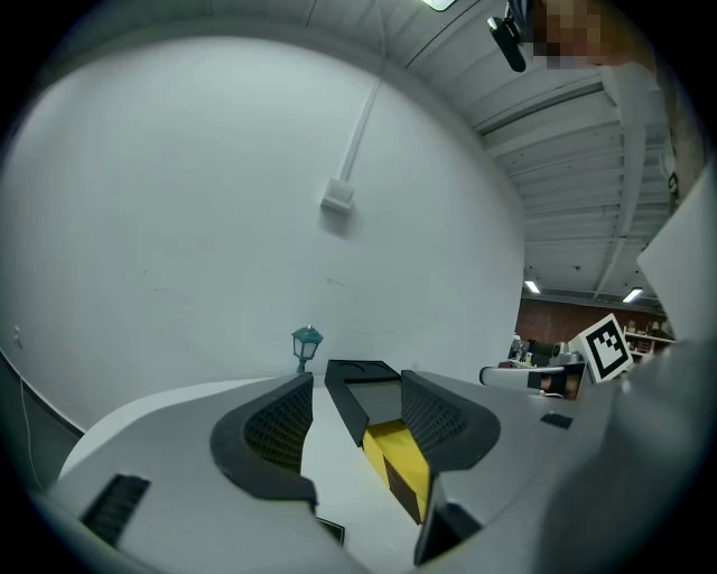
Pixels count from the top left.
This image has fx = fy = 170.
Query: i need the depth for the spot at 427,387
(Unit: m) A rough figure will do.
Result: ~0.09 m
Query: Farther one, the spot at 350,444 or the spot at 411,160?
Result: the spot at 411,160
Query: Please report the distance between the lens and the spot at 205,287. (Unit: m) A rough figure will do.
Result: ~0.37 m
Query: Which is farther away in this picture, the spot at 298,234 or the spot at 476,301?
Result: the spot at 476,301
